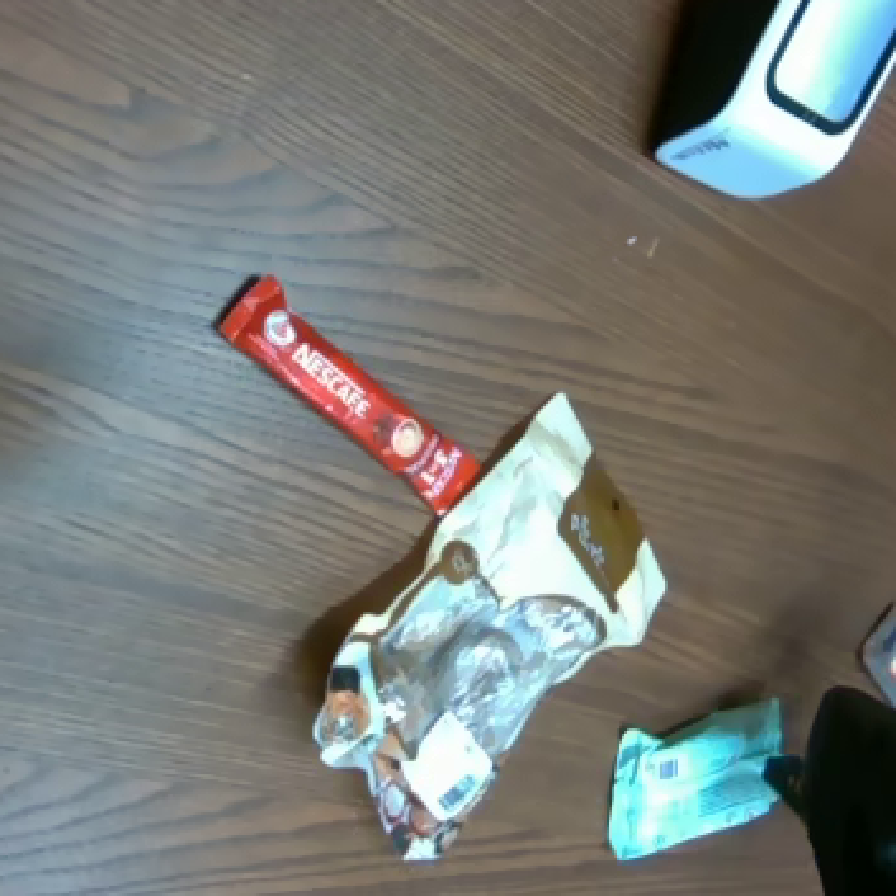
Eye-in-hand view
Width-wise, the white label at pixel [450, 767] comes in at 39 millimetres.
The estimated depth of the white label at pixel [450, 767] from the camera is 417 millimetres.
